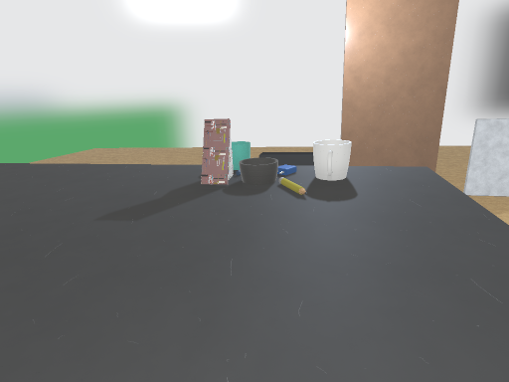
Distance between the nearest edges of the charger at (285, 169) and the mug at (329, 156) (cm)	5.6 centimeters
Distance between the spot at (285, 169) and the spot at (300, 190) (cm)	16.8 centimeters
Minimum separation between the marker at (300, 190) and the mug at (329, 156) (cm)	7.7 centimeters
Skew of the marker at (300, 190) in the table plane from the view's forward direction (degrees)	20°
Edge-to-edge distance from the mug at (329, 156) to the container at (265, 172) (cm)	8.5 centimeters
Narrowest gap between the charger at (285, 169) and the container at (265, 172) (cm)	1.4 centimeters
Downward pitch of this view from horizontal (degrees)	17°
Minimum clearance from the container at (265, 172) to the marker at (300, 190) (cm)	1.8 centimeters
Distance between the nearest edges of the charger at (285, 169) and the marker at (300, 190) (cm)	6.4 centimeters
